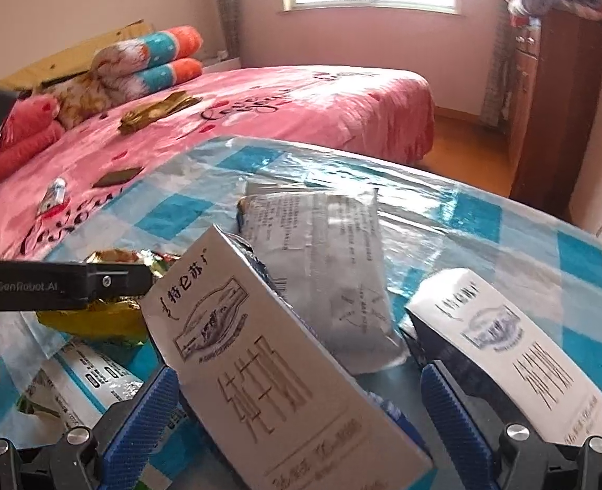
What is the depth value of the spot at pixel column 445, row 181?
Looking through the camera, the spot at pixel column 445, row 181 is about 0.281 m away.

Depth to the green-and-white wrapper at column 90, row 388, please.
From the viewpoint of this photo, the green-and-white wrapper at column 90, row 388 is 0.114 m away.

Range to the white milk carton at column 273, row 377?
The white milk carton at column 273, row 377 sits 0.103 m from the camera.

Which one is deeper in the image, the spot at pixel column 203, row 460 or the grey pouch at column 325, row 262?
From the camera's viewpoint, the farther of the grey pouch at column 325, row 262 and the spot at pixel column 203, row 460 is the grey pouch at column 325, row 262.

